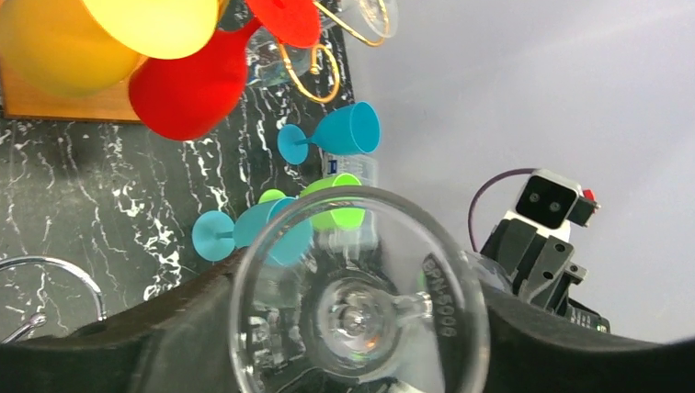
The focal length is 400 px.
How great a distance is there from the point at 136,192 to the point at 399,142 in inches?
21.97

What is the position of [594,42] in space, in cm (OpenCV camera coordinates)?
(40.0, -24.9, 64.5)

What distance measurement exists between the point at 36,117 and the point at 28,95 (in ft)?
0.079

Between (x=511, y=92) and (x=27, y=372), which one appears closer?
(x=27, y=372)

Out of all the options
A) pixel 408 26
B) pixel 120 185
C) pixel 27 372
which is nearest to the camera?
pixel 27 372

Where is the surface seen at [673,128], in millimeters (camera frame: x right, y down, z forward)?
(492, -103, 597)

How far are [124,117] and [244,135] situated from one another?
19.8cm

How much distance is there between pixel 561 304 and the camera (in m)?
0.324

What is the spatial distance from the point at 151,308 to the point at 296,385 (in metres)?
0.041

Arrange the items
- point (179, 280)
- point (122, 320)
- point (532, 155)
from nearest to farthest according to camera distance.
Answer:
point (122, 320) < point (179, 280) < point (532, 155)

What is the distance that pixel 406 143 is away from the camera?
34.77 inches

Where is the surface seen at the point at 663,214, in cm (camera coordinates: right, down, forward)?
(49.7, 2.8, 61.8)

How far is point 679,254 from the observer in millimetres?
611

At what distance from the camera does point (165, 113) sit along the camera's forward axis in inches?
13.50

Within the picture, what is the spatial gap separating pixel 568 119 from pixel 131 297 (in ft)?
2.386

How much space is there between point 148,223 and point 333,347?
0.486m

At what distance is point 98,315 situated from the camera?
45.9 cm

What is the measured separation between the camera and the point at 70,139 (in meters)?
0.459

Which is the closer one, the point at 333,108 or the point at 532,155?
the point at 532,155

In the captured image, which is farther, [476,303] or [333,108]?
[333,108]

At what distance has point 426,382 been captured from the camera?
9.6 centimetres

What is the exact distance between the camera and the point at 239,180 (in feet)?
2.097

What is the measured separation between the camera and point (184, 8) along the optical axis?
224mm
